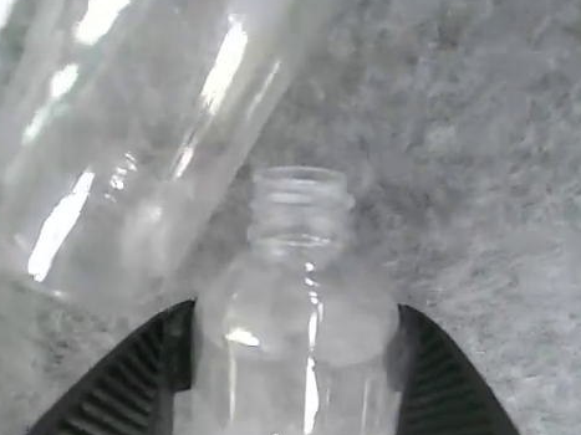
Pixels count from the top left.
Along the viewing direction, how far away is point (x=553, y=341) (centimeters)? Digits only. 15.1
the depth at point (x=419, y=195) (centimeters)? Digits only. 13.6
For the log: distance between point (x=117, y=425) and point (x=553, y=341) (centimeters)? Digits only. 11.5
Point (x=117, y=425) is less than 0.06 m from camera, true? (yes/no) No.
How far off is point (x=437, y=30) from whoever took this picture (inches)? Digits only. 4.8
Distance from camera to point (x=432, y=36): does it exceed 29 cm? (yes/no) No.
